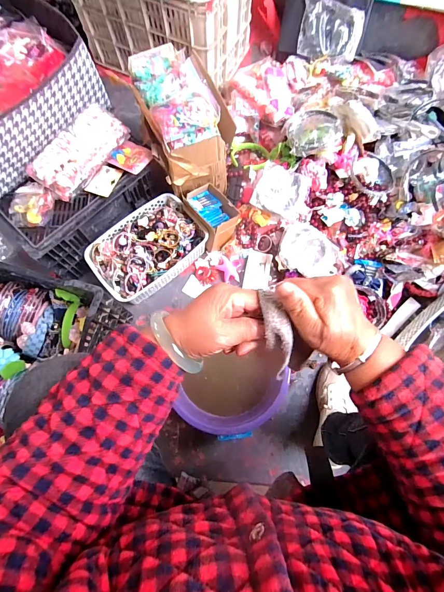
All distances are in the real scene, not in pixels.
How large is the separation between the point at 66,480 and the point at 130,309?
0.603 m

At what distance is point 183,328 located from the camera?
27.7 centimetres

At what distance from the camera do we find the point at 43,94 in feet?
1.999

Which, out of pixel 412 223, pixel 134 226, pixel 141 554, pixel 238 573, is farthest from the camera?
pixel 412 223

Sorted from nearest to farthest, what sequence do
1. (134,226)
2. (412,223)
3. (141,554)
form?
(141,554) → (134,226) → (412,223)

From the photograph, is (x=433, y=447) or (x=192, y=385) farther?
(x=192, y=385)

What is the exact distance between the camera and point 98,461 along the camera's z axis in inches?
10.28

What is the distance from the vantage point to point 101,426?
0.259m

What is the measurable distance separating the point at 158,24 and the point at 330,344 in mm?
1061

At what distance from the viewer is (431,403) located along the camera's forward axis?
259mm

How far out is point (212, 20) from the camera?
0.825m

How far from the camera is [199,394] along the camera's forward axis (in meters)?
1.189

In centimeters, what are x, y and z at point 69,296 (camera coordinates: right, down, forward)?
(-35.3, 0.1, 70.1)

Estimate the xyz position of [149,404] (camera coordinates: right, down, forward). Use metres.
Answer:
(-0.067, 0.099, 0.276)

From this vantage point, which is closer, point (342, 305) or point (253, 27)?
point (342, 305)

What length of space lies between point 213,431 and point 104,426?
46.1 cm

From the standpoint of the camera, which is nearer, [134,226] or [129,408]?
[129,408]

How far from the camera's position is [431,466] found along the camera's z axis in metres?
0.255

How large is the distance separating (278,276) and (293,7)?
91.5cm

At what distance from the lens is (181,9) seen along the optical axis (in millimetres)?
808

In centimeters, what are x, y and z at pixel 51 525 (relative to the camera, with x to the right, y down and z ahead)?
(-13.4, 18.1, 23.8)

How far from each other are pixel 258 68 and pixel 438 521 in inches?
47.21

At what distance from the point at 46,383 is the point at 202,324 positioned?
19.5cm
